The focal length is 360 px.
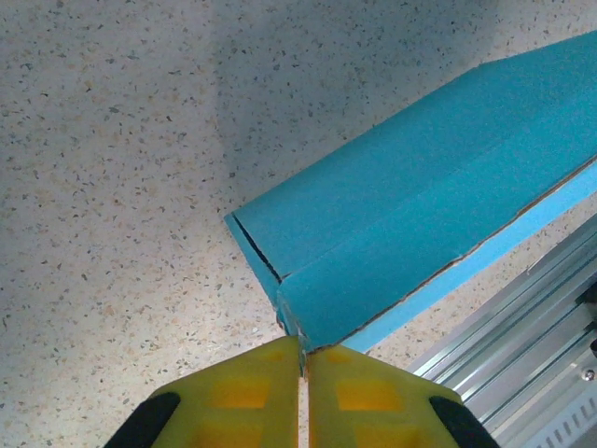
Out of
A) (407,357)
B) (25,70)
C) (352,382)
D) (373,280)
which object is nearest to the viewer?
(352,382)

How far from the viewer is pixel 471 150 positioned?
0.126 metres

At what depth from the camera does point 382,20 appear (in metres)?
0.235

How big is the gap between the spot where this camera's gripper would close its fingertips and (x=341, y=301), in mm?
17

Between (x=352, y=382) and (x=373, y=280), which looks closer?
(x=352, y=382)

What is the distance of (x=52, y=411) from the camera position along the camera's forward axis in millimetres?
214

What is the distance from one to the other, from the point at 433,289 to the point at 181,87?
0.181 meters

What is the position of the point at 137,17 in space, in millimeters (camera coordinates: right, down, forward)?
(-89, -114, 200)

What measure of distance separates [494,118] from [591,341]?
0.291m

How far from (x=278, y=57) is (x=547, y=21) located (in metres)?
0.207

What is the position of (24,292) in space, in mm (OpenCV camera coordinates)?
(-154, 39, 202)

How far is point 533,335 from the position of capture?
301 millimetres

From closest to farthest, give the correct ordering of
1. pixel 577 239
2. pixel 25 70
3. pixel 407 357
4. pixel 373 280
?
1. pixel 373 280
2. pixel 25 70
3. pixel 407 357
4. pixel 577 239

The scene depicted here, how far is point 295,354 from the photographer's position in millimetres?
79

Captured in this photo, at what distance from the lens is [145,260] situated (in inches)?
8.52

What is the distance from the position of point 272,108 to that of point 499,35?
0.575ft

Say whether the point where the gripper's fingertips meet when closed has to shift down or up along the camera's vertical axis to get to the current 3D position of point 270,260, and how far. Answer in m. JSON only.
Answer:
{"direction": "up", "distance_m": 0.021}

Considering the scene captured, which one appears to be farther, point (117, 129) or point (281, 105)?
point (281, 105)

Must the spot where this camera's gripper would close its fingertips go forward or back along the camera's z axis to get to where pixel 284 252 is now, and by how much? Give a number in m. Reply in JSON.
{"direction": "forward", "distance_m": 0.033}

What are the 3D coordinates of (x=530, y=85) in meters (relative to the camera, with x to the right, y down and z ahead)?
(0.100, -0.060, 0.156)

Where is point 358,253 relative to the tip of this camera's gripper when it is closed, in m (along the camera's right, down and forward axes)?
(0.016, -0.025, 0.014)

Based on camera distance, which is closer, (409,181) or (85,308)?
(409,181)

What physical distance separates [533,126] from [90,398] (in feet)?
0.872

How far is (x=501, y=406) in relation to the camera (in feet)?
0.986

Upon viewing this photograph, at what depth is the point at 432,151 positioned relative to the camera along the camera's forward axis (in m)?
0.144

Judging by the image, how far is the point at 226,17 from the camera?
211 millimetres

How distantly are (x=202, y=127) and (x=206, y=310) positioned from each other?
11.3 centimetres
